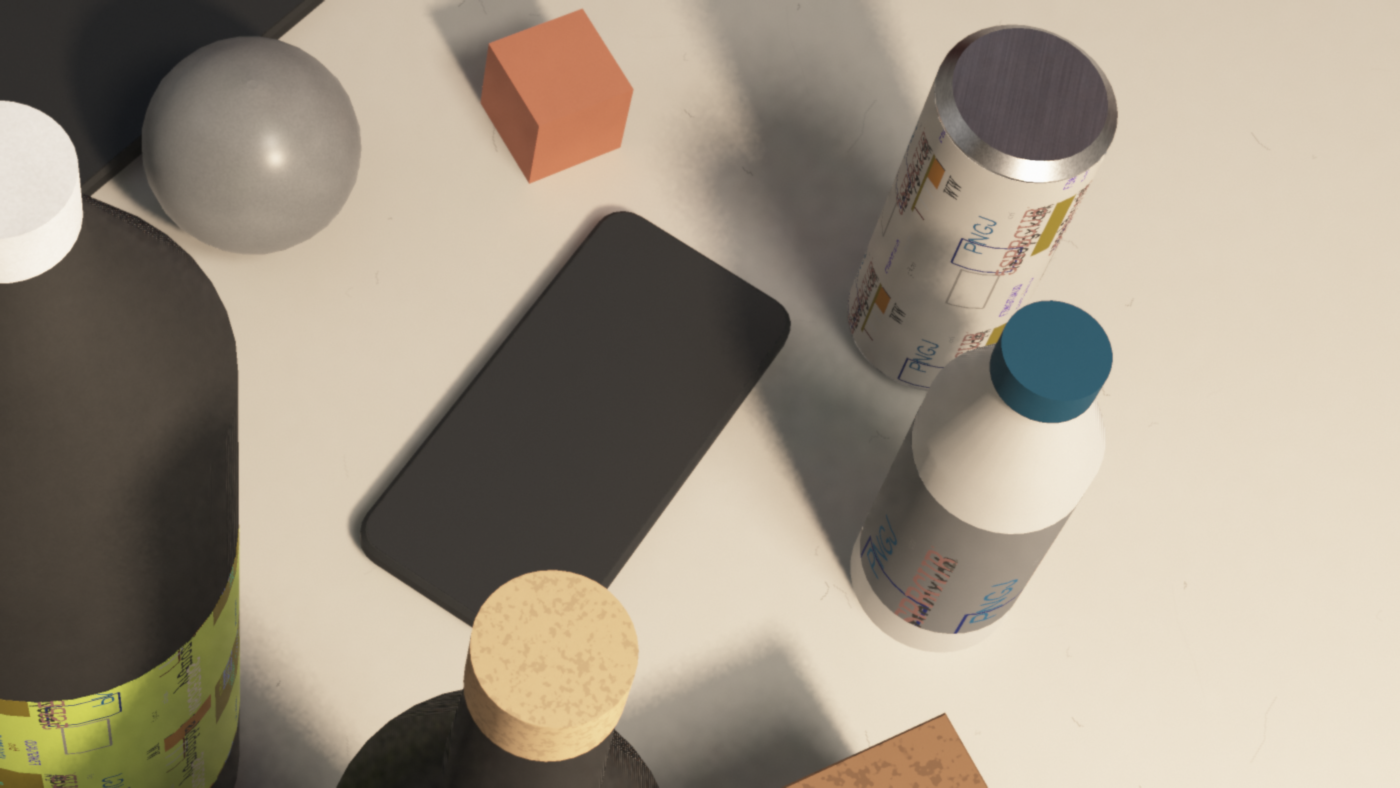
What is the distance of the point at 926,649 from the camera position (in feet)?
2.68

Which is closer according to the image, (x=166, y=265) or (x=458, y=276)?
(x=166, y=265)

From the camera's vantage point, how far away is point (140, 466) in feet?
1.78

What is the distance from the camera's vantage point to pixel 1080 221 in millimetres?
901

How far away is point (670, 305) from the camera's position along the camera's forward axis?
85.3 cm

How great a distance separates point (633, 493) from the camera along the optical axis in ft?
2.69

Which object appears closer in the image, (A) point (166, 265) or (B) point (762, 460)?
(A) point (166, 265)

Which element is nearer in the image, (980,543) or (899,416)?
(980,543)

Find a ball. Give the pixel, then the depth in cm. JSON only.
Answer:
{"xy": [251, 145], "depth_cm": 79.5}

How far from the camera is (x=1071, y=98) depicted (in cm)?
75.7

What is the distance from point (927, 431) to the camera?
737 mm

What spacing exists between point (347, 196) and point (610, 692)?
0.38 m

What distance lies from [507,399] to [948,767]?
194mm

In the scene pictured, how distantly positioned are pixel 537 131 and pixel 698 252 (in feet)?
0.21

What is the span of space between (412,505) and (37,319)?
0.30 metres

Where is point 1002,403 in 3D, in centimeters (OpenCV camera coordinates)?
(8.0, 0.3, 71.3)

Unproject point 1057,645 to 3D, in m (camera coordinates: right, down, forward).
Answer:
(0.110, 0.077, 0.827)

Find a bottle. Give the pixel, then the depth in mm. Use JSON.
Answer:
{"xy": [985, 480], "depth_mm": 726}

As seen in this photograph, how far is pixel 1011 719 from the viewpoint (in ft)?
2.67
